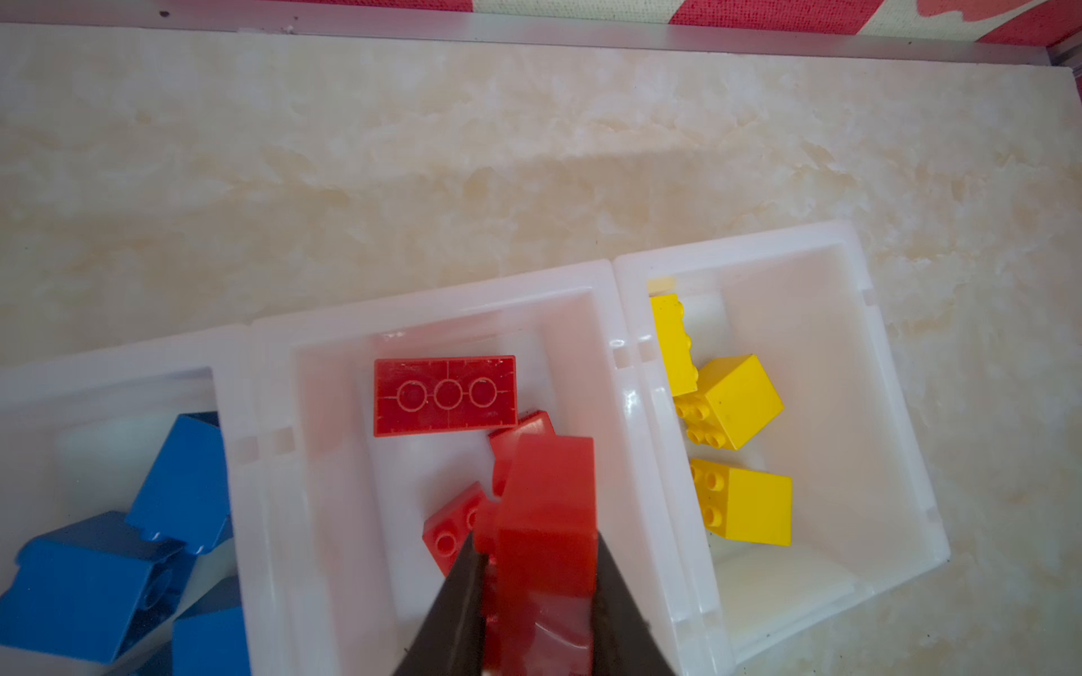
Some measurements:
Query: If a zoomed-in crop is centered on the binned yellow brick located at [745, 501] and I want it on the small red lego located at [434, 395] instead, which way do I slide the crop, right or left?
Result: left
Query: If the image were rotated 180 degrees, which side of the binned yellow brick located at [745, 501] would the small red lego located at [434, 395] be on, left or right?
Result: right
